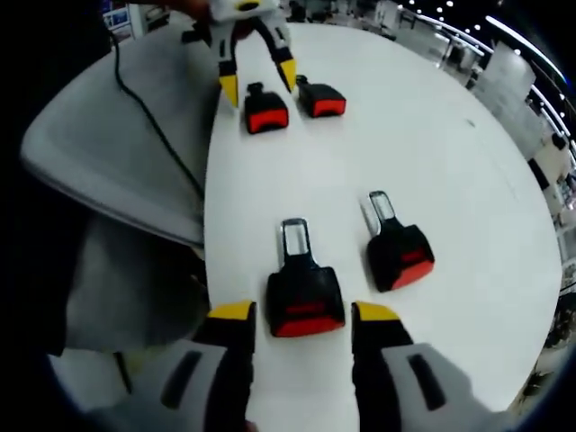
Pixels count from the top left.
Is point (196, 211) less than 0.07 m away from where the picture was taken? No.
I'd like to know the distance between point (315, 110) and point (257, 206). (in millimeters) Point (315, 110) and point (257, 206) sit about 147 mm from each other.
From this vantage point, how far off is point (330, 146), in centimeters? The distance between the lens and point (330, 146) is 20.6 cm.
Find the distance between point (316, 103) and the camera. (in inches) The distance from the camera to point (316, 103) is 8.0 in.
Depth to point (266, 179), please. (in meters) Point (266, 179) is at a depth of 0.183 m.
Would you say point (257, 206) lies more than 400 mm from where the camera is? No.
